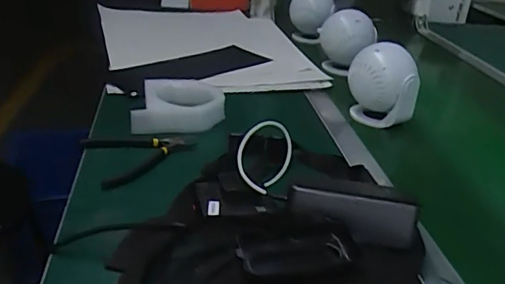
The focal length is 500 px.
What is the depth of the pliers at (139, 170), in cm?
64.9
